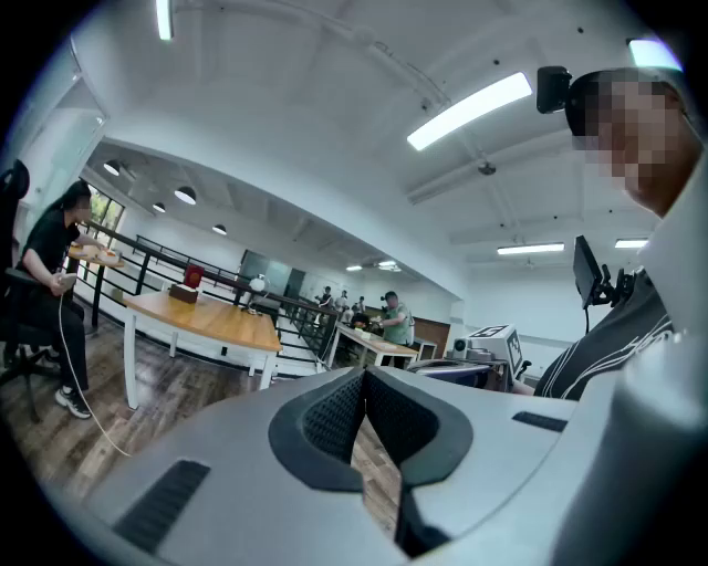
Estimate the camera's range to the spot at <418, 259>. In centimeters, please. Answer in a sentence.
The distance from the camera to the spot at <418, 259> is 321.7 centimeters.
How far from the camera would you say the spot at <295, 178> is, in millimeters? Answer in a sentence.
The depth of the spot at <295, 178> is 2061 millimeters.
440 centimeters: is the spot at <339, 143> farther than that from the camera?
nope
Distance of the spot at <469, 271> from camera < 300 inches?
yep
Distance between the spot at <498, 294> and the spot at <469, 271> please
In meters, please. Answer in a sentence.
In the real scene, the spot at <498, 294> and the spot at <469, 271> are separated by 1.095 meters, point to point.
